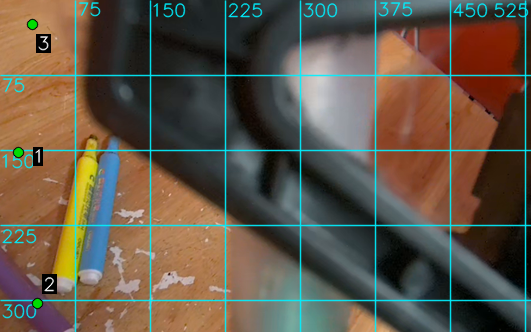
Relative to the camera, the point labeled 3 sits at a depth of 38.7 cm.
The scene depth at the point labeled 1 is 31.1 cm.
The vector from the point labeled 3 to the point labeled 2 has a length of 25.6 cm.
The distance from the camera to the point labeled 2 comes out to 24.3 cm.
